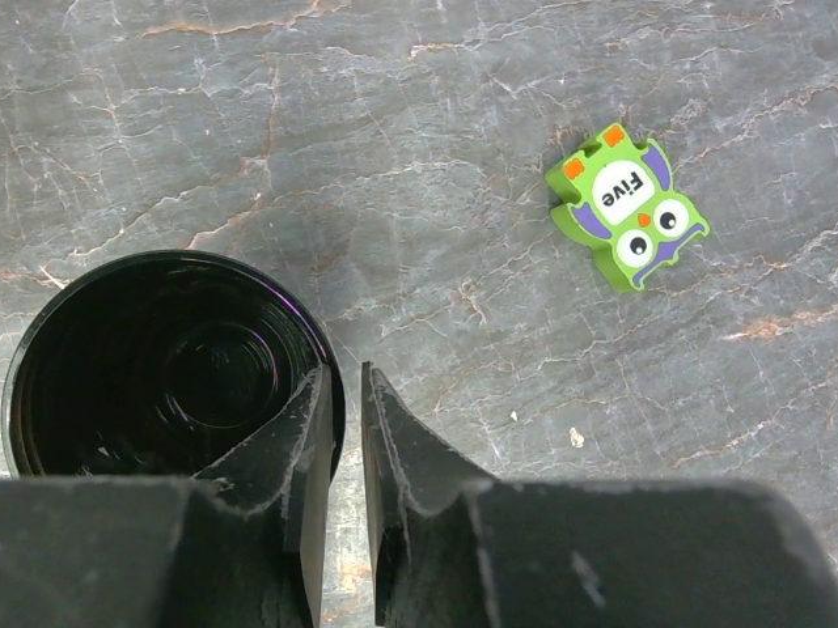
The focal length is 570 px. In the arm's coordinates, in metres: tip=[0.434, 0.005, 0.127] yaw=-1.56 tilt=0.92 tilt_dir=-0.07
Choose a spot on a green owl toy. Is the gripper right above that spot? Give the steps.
Green owl toy: at (625, 207)
Going straight down, the gripper lands at: (321, 357)
Offset right in the picture ≈ 0.138 m
Offset up in the picture ≈ 0.070 m
Picture right, in the arm's axes = (cos(yaw), sin(yaw)) = (cos(-1.56), sin(-1.56)) = (0.011, -1.000)
Picture up, in the arm's axes = (-sin(yaw), cos(yaw)) = (1.000, 0.011)
Move = offset right × picture right + offset up × picture up = 0.138 × (0.011, -1.000) + 0.070 × (1.000, 0.011) = (0.072, -0.137) m
Goal = tip + move = (0.434, 0.005) + (0.072, -0.137) = (0.506, -0.132) m
Length of the move = √(0.072² + (-0.137)²) = 0.155 m
Lined up (within 0.02 m)? 0.155 ≥ 0.02, so no
